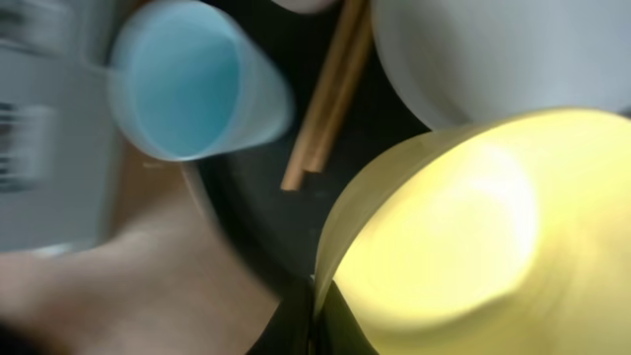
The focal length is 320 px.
- How far would I have to move to get from the point at 153,238 to the point at 581,312 in a straight line, in mm?
= 289
- Find the depth of the point at 153,238. Use mm.
= 279
- Please tell me the depth of the point at 89,208 as seen from the camera. Use mm.
= 275
- Depth to the point at 25,276, please. Use mm.
= 334
- Out of the point at 129,100 and the point at 282,183, which is closer in?
= point at 129,100
